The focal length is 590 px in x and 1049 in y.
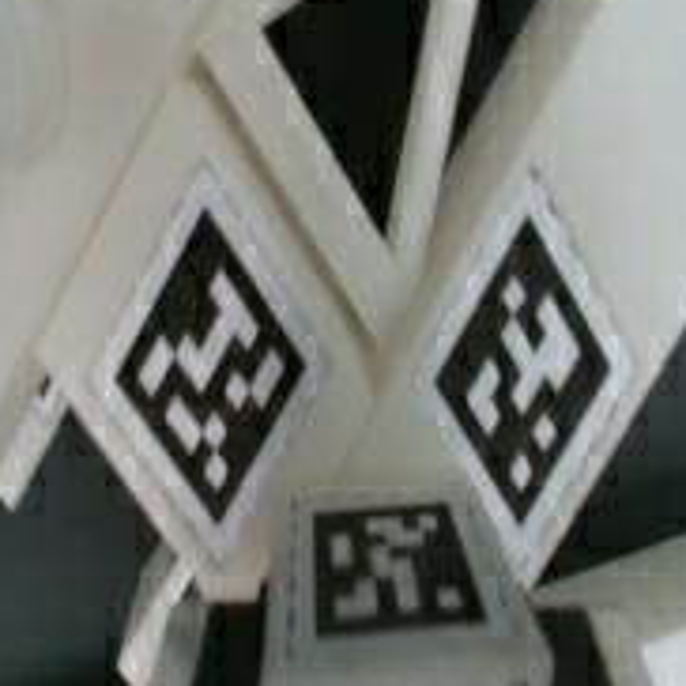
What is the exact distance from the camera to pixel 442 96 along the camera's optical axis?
9.6cm

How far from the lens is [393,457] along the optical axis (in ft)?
0.295

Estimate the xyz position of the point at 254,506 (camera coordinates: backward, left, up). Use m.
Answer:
(-0.095, 0.014, -0.015)

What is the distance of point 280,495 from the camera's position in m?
0.095

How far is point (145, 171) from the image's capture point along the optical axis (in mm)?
87

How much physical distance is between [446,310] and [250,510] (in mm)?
36

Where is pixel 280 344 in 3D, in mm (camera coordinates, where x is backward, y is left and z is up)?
(-91, 10, 0)

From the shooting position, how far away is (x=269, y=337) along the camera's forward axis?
0.091m

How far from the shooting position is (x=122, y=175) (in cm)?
8.7

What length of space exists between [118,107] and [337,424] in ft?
0.136

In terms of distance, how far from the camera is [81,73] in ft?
0.279

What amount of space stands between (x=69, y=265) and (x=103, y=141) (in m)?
0.012

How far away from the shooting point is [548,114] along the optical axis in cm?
9.1

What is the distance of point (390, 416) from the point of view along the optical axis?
9.1 centimetres

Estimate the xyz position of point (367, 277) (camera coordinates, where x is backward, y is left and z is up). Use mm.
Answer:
(-95, -4, 6)
